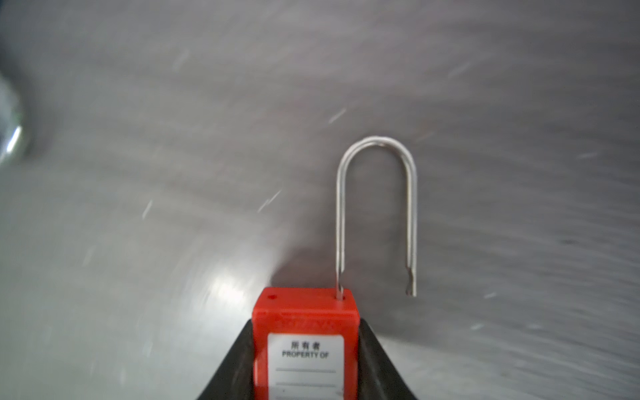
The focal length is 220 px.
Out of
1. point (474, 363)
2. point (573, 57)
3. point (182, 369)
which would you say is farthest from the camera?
point (182, 369)

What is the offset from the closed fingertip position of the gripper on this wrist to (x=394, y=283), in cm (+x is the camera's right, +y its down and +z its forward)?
(3.8, -1.8, 0.2)

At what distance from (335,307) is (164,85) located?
0.11 m

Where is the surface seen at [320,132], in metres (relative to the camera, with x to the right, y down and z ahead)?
(0.005, -0.026, 0.089)

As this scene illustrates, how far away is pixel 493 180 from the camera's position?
3.32 inches

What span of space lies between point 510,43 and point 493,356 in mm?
115

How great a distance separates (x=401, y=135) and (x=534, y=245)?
65mm

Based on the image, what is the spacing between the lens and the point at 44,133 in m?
0.10

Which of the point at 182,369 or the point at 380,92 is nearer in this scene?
the point at 380,92

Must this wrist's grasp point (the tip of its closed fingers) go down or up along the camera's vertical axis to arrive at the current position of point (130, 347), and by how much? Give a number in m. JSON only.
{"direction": "down", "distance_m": 0.023}

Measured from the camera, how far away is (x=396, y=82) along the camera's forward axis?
0.270 feet

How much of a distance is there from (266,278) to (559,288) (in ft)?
0.39

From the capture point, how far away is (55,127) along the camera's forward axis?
10.3 centimetres

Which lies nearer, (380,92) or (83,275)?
(380,92)

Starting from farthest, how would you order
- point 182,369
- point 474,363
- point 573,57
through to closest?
point 182,369
point 474,363
point 573,57

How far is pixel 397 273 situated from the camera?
9.5 centimetres

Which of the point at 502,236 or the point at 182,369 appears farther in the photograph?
the point at 182,369

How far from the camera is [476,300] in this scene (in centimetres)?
9.3

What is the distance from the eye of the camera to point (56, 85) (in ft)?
0.33

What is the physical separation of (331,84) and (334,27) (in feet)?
0.06

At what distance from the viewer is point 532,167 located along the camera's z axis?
0.08 m

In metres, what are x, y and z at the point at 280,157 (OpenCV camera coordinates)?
(-0.011, -0.017, 0.093)

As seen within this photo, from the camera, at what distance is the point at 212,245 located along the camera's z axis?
10.4 cm

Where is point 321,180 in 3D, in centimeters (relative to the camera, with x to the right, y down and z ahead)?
(0.6, -0.8, 9.2)

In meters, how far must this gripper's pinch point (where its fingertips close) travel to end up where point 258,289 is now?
0.03

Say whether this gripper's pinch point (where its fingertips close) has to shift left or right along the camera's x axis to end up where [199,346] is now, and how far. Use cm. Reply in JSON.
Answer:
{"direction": "left", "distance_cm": 5.4}

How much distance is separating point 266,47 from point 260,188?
51mm
